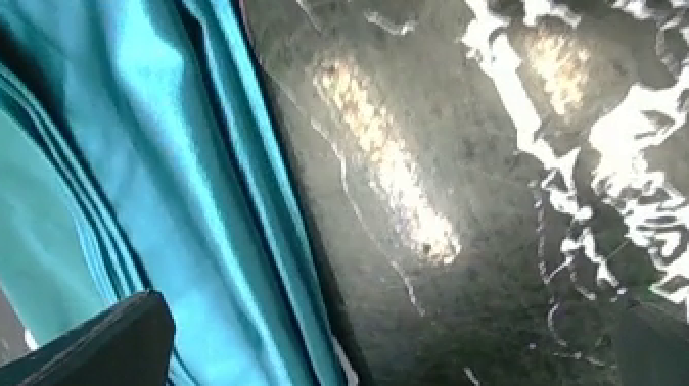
**How distant is the cloth @ x=70, y=82 from the gripper fingertips? Roughly is fine. Write numbers in words.**
Seventeen centimetres

